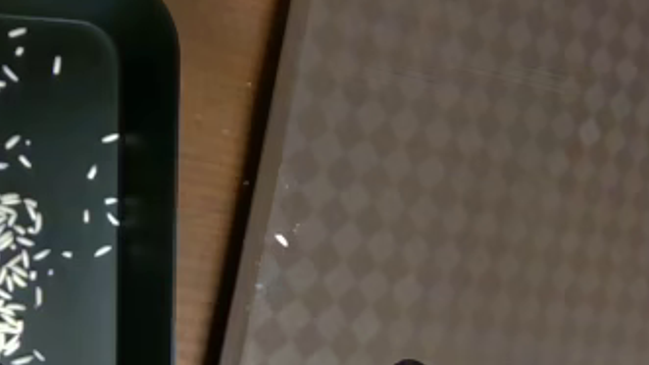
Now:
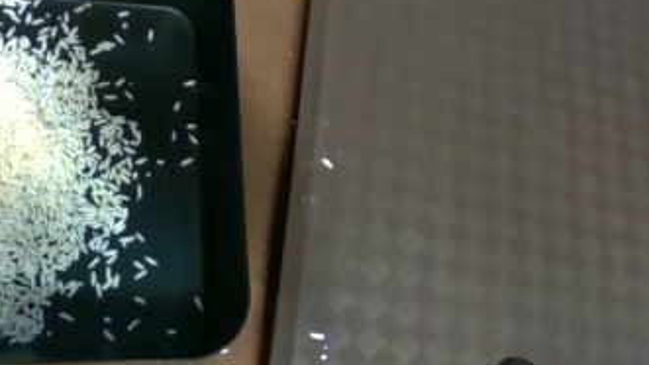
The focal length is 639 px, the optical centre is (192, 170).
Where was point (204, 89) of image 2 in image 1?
[131, 144]
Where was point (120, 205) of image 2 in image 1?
[13, 317]
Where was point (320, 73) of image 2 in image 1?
[286, 114]
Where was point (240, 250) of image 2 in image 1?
out of view
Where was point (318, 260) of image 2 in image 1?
[258, 360]
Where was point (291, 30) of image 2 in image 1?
[254, 49]
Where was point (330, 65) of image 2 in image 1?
[300, 102]
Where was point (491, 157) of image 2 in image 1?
[473, 216]
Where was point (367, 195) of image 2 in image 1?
[325, 275]
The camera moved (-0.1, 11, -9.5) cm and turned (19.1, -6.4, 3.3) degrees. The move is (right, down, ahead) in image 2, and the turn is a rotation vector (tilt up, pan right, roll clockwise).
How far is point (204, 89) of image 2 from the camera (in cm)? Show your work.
In image 1: (131, 144)
Lens distortion: small
Without the rotation = (131, 144) rotated by (-19.1, 6.4, -3.3) degrees = (207, 364)
Parallax in y = 364 − 89 = 275 px
Pixels from centre = 364 − 170 = 194 px
Depth = (focal length × move down − pixels from centre × move ahead) / parallax = (639 × 11 − 194 × (-9.5)) / 275 = (7029 − (-1843)) / 275 = 8872 / 275 = 32.3 cm
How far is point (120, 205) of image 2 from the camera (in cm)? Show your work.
In image 1: (13, 317)
Lens distortion: small
Without the rotation = (13, 317) rotated by (-19.1, 6.4, -3.3) degrees = (84, 572)
Parallax in y = 572 − 205 = 367 px
Pixels from centre = 572 − 170 = 402 px
Depth = (focal length × move down − pixels from centre × move ahead) / parallax = (639 × 11 − 402 × (-9.5)) / 367 = (7029 − (-3819)) / 367 = 10848 / 367 = 29.6 cm
